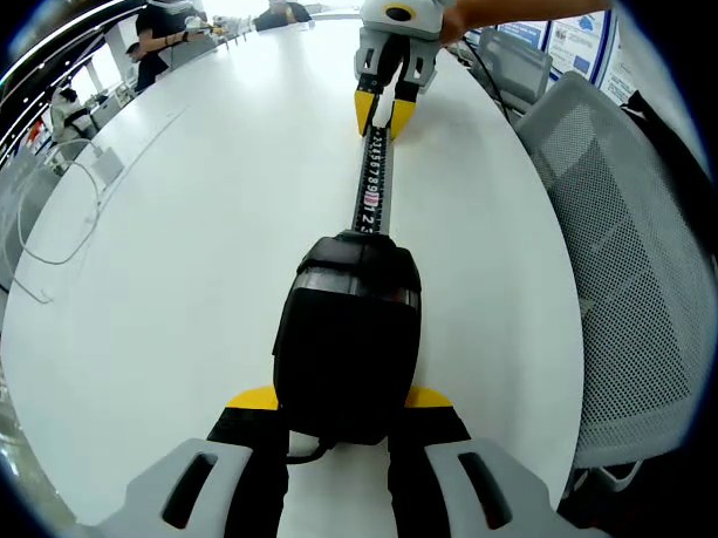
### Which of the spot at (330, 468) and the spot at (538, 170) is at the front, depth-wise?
the spot at (330, 468)

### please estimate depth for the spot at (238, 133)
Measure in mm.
256 mm

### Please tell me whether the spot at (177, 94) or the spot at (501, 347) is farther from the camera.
the spot at (177, 94)

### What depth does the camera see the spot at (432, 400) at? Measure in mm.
88 mm

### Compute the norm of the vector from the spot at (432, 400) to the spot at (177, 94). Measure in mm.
787 mm

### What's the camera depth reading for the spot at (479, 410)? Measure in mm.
131 mm

